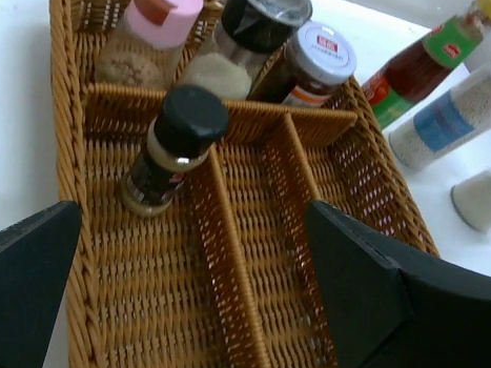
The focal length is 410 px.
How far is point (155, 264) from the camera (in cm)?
29.2
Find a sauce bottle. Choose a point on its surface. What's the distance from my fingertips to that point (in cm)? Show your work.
Where the fingertips would meet: pixel (190, 210), depth: about 14.9 cm
Sauce bottle: pixel (417, 68), depth: about 38.3 cm
Forward = object depth - fingertip depth = 38.3 - 14.9 = 23.4 cm
Right of the fingertips: about 20.7 cm
Down from the fingertips: about -10.7 cm
Distance = sqrt(forward^2 + right^2 + down^2) = sqrt(23.4^2 + 20.7^2 + (-10.7)^2) = 33.0 cm
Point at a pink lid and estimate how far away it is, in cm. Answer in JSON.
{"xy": [165, 5], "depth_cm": 27.0}
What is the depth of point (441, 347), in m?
0.065
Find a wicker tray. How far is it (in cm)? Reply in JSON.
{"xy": [196, 311], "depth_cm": 28.7}
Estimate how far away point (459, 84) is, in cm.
43.1
